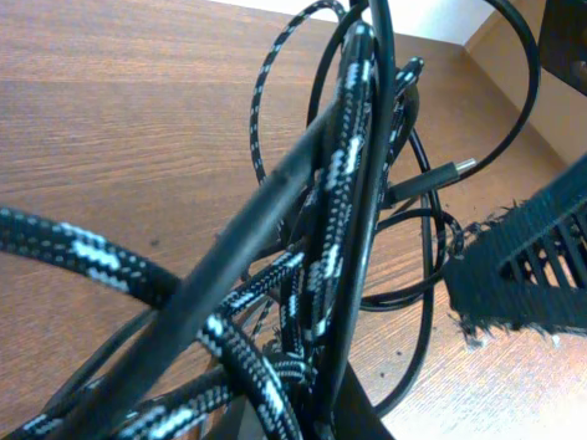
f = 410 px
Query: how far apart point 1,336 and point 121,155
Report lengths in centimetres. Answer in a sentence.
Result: Going straight from point 1,336 to point 121,155 covers 14.8 centimetres.
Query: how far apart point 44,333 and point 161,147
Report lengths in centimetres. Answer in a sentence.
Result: Going straight from point 44,333 to point 161,147 covers 16.7 centimetres.
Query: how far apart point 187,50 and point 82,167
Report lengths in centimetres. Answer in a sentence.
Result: Going straight from point 187,50 to point 82,167 covers 19.4 centimetres.
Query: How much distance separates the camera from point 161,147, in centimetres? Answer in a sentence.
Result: From the lens, point 161,147 is about 33.6 centimetres away.
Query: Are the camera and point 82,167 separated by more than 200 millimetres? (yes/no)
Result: yes
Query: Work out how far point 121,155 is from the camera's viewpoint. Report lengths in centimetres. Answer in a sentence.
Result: Point 121,155 appears at a camera distance of 31.3 centimetres.
